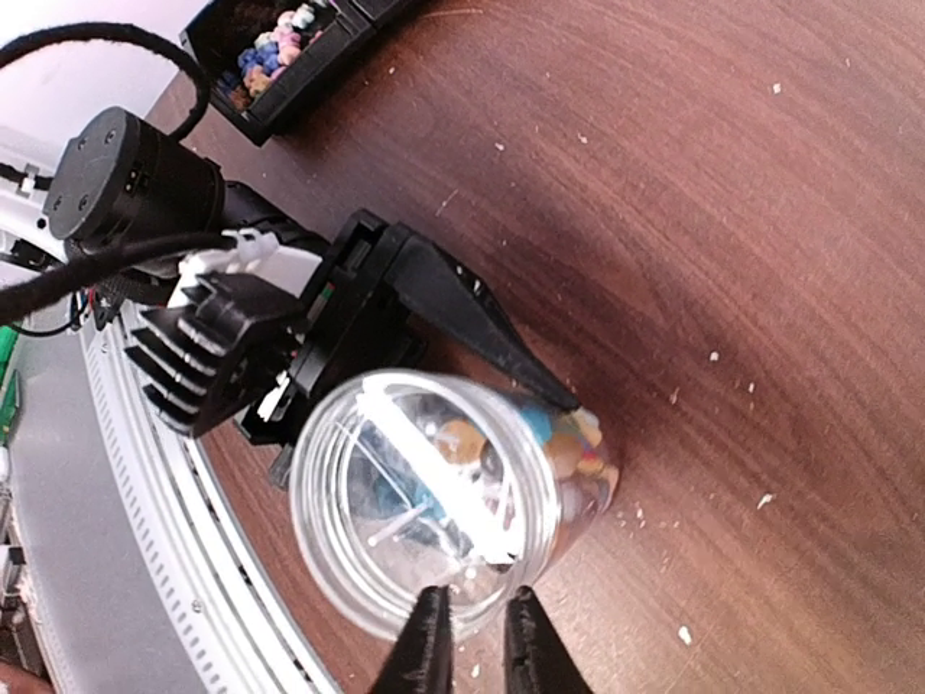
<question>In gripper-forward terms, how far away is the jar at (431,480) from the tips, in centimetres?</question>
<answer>~4cm</answer>
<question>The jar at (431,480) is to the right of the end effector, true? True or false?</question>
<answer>false</answer>
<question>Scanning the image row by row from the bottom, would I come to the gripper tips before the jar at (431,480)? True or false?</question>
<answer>true</answer>
